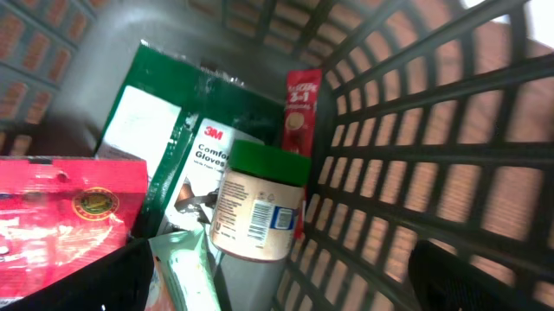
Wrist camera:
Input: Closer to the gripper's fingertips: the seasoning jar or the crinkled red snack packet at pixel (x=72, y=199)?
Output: The seasoning jar.
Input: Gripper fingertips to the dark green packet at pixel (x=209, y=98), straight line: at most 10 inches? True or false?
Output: True.
